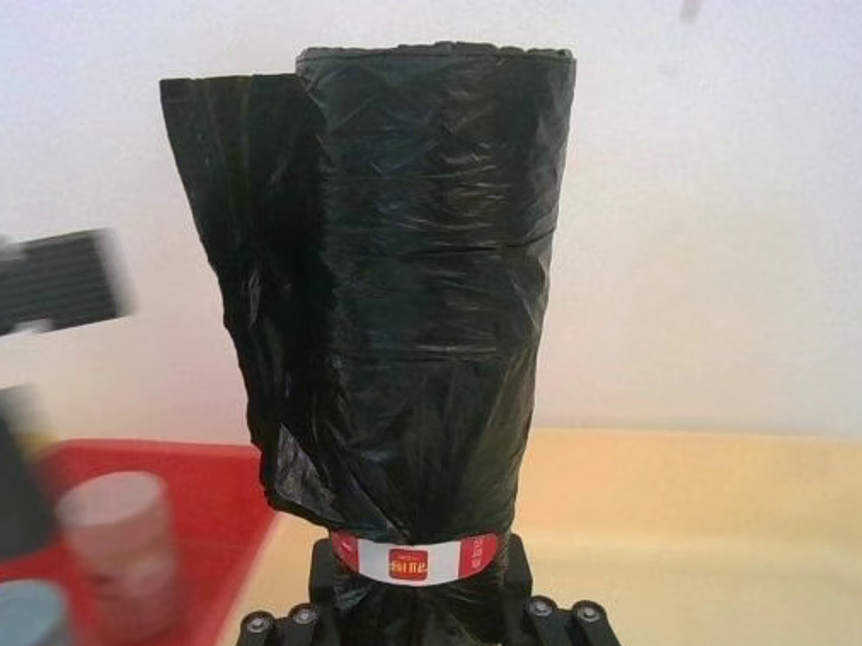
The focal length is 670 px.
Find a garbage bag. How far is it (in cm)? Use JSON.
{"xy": [373, 191], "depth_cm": 10.4}
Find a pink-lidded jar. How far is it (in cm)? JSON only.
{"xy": [116, 515], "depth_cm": 33.2}
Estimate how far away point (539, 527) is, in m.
0.440
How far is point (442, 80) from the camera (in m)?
0.096
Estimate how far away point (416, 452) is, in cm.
12.7
